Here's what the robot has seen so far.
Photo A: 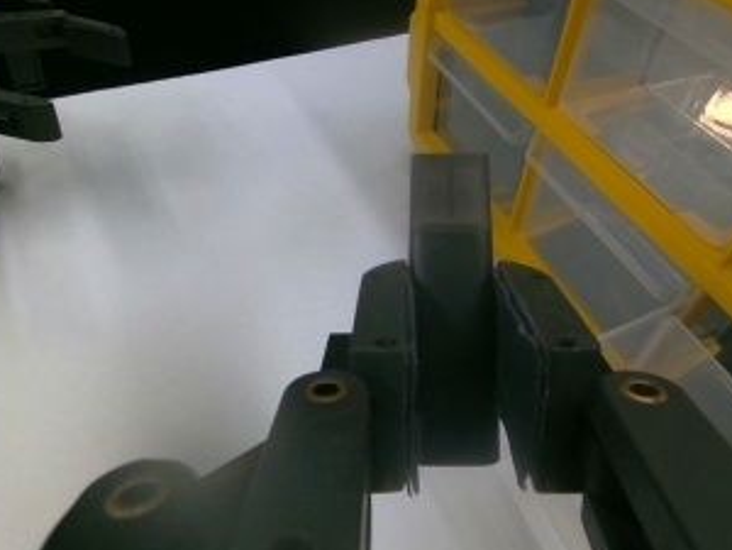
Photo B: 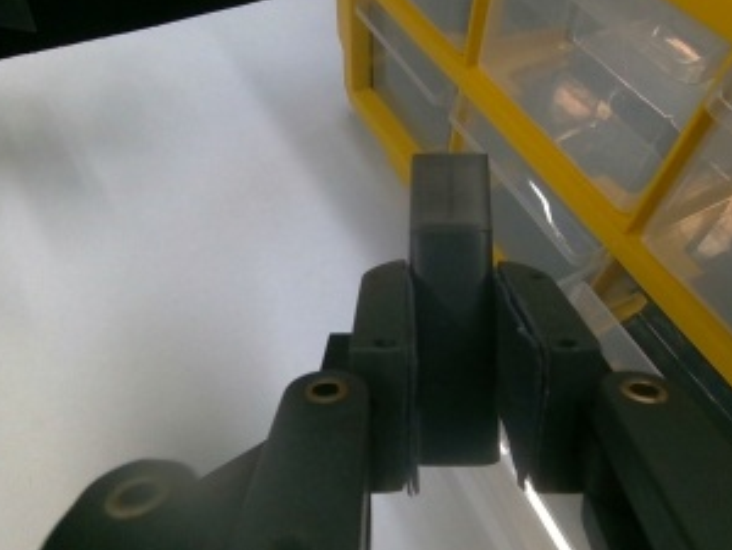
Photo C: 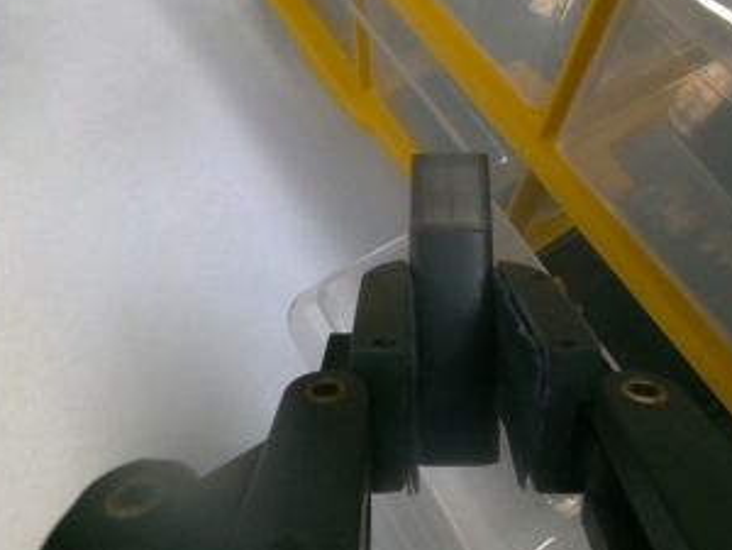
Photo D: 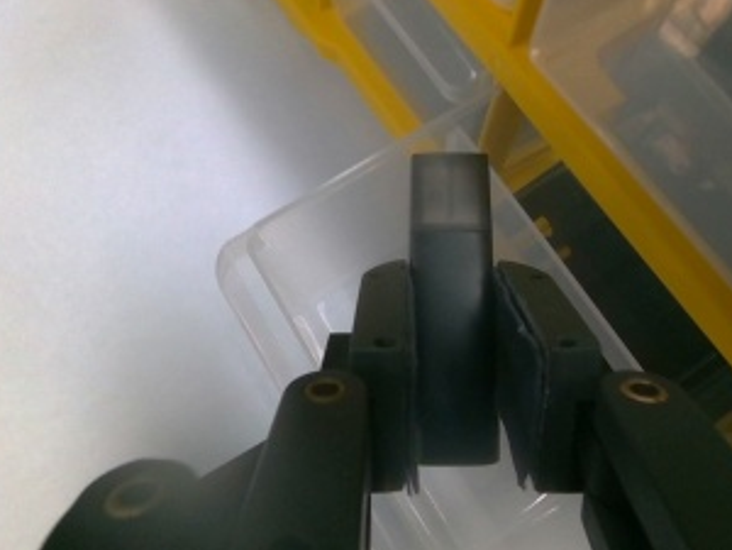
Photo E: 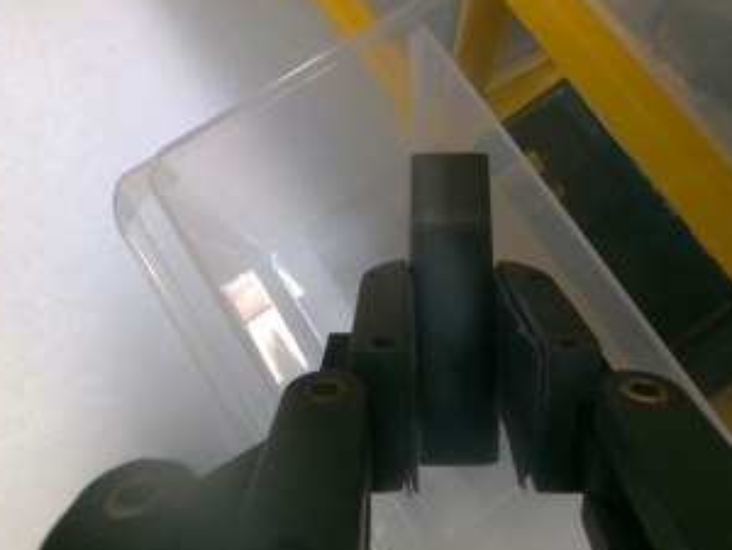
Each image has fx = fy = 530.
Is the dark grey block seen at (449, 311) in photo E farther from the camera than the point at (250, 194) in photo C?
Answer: No.
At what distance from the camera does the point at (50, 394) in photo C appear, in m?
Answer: 0.263 metres.
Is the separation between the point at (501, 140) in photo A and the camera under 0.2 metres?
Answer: No.
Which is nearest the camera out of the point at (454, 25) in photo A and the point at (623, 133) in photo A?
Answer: The point at (623, 133) in photo A.
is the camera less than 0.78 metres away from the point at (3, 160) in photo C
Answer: Yes.
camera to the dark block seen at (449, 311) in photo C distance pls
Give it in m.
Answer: 0.087 metres.
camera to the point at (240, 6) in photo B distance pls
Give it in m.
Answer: 0.516 metres.
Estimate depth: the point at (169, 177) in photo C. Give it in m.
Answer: 0.306 metres.
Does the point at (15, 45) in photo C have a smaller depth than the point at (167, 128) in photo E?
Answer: No.
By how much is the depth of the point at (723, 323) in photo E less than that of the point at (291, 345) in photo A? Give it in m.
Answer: 0.142 metres.
